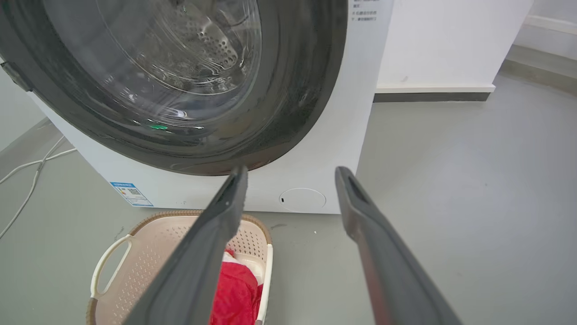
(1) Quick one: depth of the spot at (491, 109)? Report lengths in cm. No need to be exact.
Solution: Around 88 cm.
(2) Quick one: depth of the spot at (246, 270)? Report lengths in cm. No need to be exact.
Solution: Around 47 cm.
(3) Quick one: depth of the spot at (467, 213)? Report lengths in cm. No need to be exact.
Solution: Around 58 cm.
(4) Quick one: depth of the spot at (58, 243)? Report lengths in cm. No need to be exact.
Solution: Around 63 cm.
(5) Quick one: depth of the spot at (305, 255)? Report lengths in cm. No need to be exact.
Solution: Around 54 cm.
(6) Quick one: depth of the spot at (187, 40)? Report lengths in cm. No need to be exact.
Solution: Around 34 cm.
